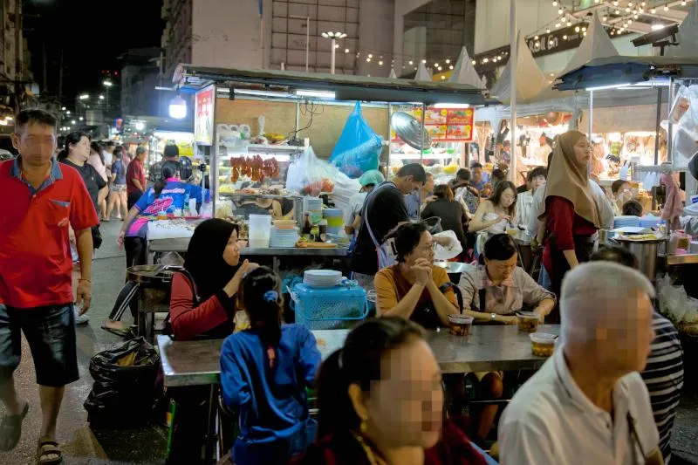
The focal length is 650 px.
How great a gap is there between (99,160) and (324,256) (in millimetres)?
8286

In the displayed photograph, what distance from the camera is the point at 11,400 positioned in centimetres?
444

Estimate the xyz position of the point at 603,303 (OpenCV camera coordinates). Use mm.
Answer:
(764, 212, 1953)

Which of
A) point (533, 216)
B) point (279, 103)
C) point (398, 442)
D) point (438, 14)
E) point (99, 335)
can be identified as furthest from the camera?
point (438, 14)

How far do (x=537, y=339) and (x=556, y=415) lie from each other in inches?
79.7

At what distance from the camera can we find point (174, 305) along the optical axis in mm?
4270

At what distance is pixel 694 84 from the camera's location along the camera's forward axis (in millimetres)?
7902

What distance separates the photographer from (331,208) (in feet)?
31.2

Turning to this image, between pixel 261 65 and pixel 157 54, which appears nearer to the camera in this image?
pixel 261 65

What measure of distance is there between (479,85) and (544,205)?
1331 cm

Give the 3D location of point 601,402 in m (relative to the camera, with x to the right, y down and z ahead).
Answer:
(0.82, 0.56, 2.12)

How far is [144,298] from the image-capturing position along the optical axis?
595 centimetres

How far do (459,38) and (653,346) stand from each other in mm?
28083

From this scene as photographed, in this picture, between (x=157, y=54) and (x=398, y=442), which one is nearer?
(x=398, y=442)

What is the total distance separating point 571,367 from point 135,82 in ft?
234

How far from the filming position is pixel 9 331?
4297 mm

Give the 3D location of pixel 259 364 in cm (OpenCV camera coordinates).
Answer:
(-46, 68, 334)

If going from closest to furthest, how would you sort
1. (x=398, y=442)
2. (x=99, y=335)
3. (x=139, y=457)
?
1. (x=398, y=442)
2. (x=139, y=457)
3. (x=99, y=335)

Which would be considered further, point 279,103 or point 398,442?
point 279,103

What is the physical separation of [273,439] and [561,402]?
1657 millimetres

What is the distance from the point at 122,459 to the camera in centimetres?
463

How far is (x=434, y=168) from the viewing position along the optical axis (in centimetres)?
1357

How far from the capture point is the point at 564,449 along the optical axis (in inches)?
78.4
